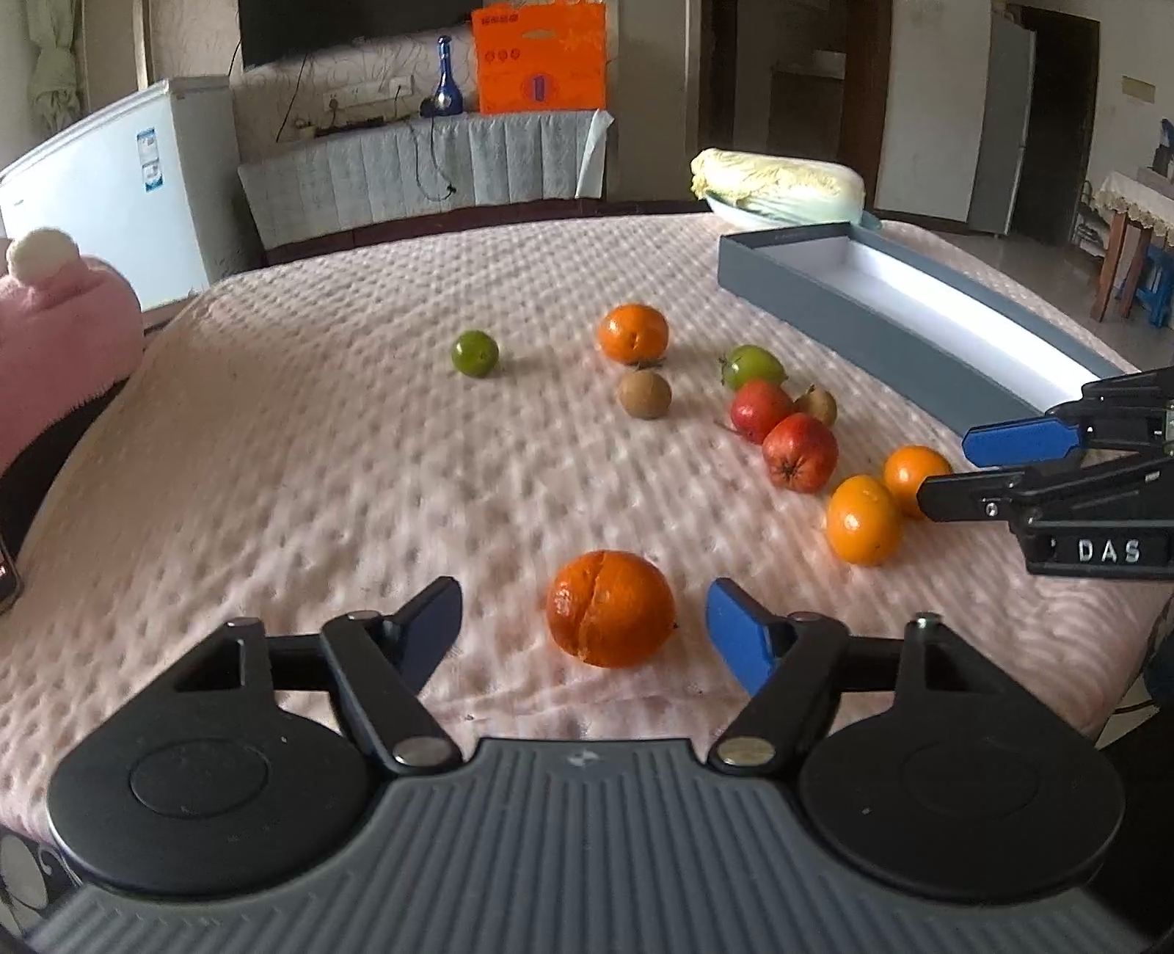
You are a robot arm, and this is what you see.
Suppose both were swapped for identical balls at the same spots. Which ball would appear tinier, the orange at (609, 604) or the larger green fruit at (748, 362)?
[A] the orange [B] the larger green fruit
Answer: [B] the larger green fruit
Sorting objects by depth in ascending order, with depth measured from the camera, which comes first, the larger green fruit at (748, 362) or the orange at (609, 604)?
[A] the orange [B] the larger green fruit
Answer: [A] the orange
To shift a zoomed-in viewing window from the small green fruit at (475, 352) over to the larger green fruit at (748, 362), would the window move left or right?
[A] right [B] left
Answer: [A] right
